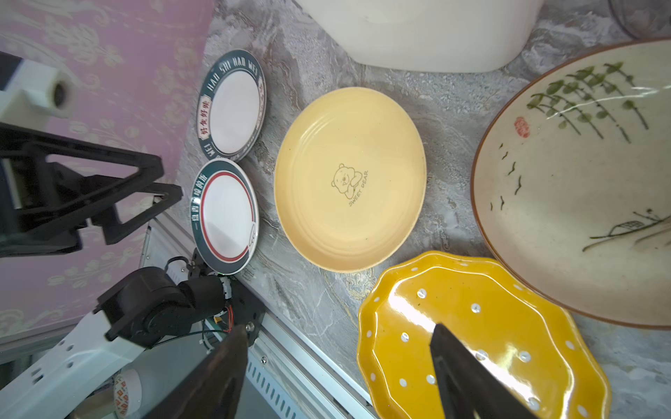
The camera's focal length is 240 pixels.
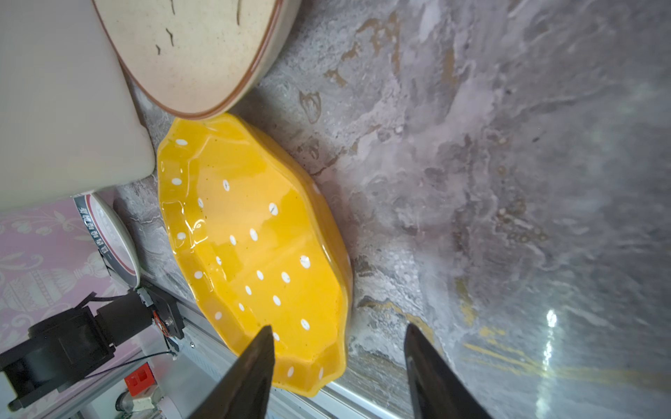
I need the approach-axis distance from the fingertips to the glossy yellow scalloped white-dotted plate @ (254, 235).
Around 8.1 cm forward.
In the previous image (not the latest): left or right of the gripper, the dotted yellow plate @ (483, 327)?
Hmm, right.
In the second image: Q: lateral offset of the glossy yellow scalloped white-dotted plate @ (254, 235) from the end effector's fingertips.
That's 5.8 cm left.
